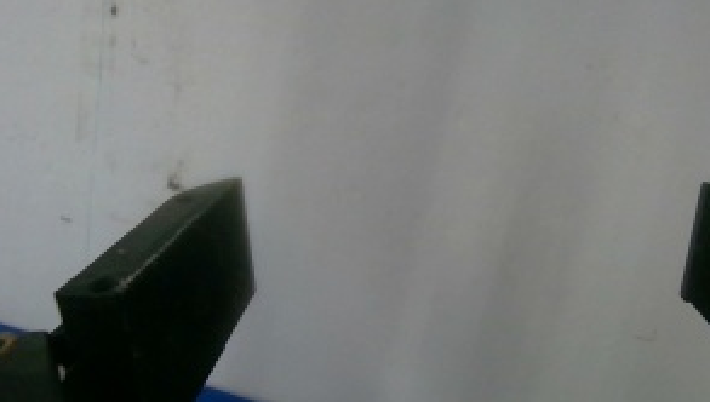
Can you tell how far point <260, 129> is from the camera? Depth: 211 mm.
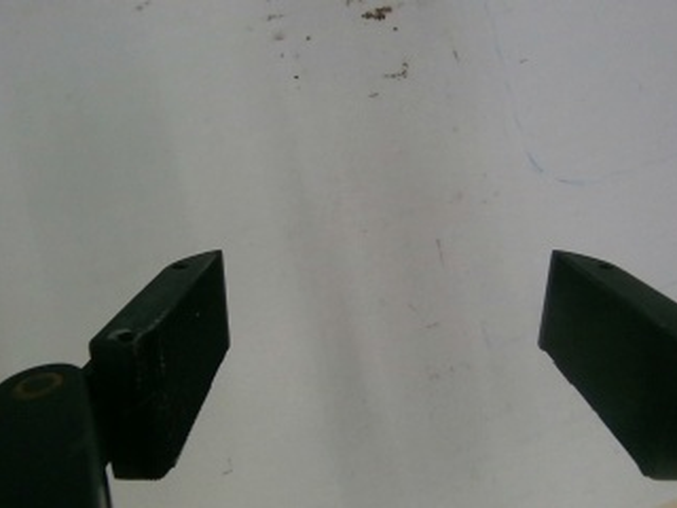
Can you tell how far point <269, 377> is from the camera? Depth: 235 mm.
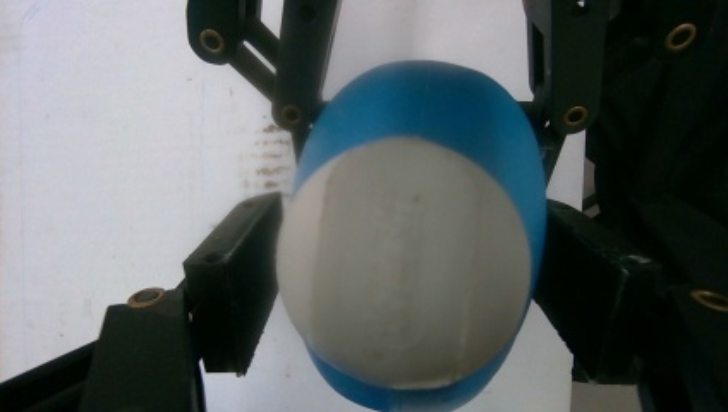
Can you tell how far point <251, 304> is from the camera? Depth: 84 mm.
